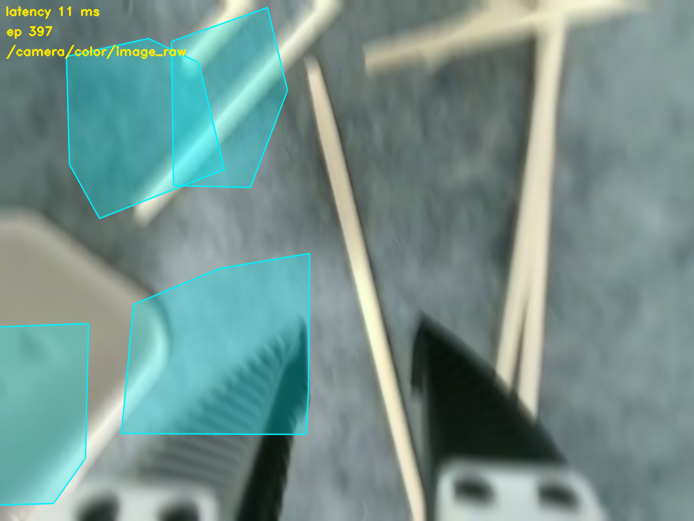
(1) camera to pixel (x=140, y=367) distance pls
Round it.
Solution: ~16 centimeters.
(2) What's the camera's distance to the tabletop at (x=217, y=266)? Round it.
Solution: ~16 centimeters.
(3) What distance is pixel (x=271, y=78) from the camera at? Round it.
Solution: ~15 centimeters.
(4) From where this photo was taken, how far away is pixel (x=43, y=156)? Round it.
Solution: ~16 centimeters.
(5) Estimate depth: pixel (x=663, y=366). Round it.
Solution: ~16 centimeters.
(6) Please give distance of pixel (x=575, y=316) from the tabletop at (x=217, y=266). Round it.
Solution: ~12 centimeters.
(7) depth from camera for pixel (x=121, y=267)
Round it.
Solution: ~16 centimeters.
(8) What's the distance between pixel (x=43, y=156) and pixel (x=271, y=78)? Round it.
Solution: ~8 centimeters.
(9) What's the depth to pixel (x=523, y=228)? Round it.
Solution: ~15 centimeters.
